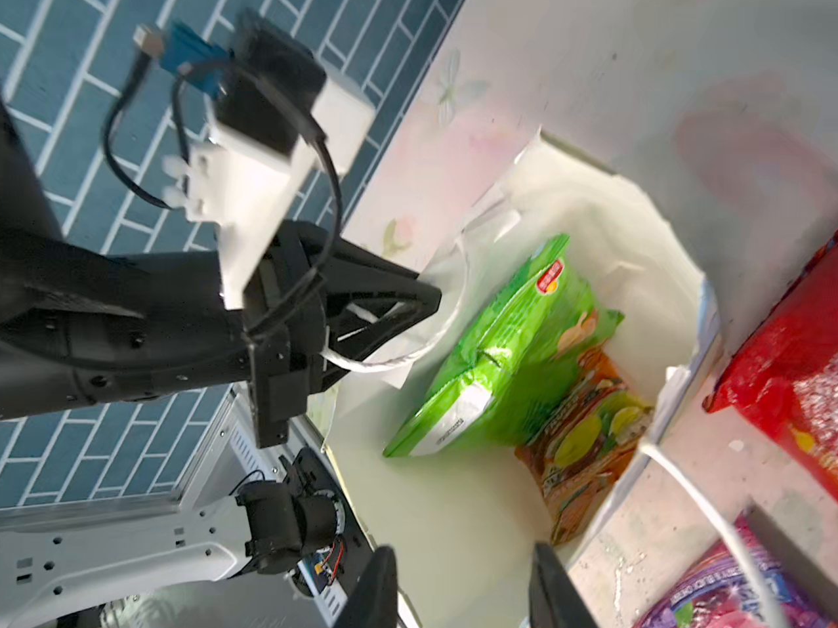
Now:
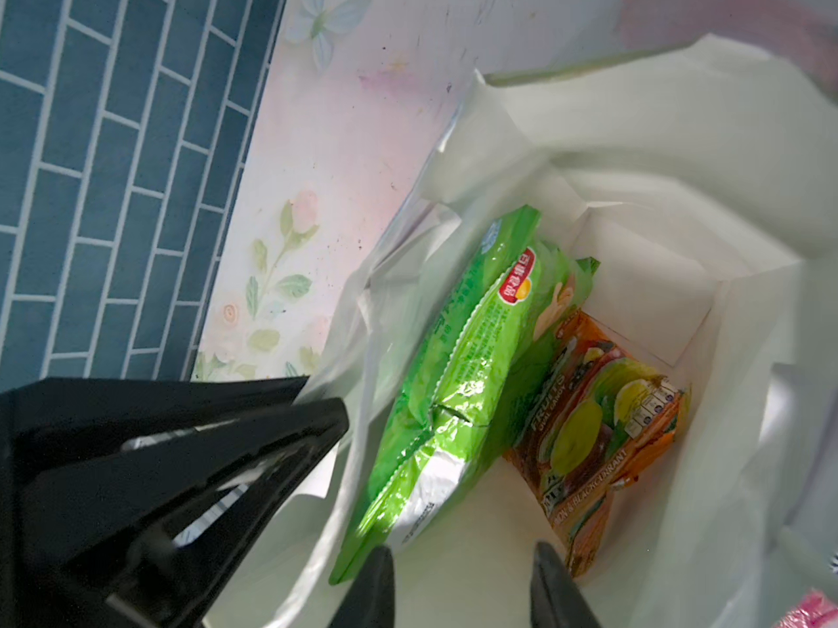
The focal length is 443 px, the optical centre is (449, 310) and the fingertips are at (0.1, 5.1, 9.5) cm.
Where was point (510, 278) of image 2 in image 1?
[545, 276]
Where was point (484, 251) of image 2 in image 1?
[533, 257]
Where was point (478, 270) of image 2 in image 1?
[526, 269]
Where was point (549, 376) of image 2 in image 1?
[567, 396]
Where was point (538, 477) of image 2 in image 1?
[542, 468]
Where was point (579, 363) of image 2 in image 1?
[592, 389]
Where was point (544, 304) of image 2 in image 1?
[571, 323]
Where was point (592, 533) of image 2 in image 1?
[576, 512]
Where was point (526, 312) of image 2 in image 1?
[551, 303]
